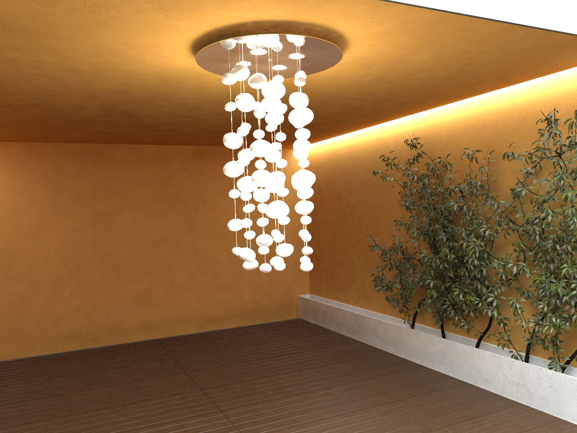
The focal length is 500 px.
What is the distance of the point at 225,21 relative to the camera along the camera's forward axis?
289 centimetres

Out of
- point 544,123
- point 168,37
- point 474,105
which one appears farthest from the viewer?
point 474,105

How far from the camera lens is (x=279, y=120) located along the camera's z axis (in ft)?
10.8

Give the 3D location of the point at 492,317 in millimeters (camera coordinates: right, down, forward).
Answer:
(2063, 1019, 5061)

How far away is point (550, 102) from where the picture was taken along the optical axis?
14.9ft

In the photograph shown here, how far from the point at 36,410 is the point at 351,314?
4.14 metres

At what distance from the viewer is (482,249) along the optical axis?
4.74m

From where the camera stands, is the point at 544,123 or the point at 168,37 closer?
the point at 168,37

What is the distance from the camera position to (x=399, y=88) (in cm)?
471

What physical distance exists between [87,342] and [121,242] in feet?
5.04

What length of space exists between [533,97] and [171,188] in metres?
5.26

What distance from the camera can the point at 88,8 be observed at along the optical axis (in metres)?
2.65

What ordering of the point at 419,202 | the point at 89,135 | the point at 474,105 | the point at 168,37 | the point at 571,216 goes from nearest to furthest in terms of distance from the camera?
the point at 168,37 < the point at 571,216 < the point at 474,105 < the point at 419,202 < the point at 89,135

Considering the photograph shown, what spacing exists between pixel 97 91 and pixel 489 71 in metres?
3.38

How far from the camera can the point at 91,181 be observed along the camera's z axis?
7.35m

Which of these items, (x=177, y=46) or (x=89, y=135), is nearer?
(x=177, y=46)

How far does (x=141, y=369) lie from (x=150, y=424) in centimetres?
173

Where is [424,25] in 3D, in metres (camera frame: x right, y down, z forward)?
(0.84, -1.18, 3.09)

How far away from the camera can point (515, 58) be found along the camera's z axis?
12.7 feet

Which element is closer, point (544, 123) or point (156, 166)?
point (544, 123)

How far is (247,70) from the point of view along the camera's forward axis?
10.6ft

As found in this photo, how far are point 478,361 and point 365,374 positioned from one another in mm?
1243

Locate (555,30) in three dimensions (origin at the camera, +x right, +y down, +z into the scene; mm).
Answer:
(1735, -1211, 3249)
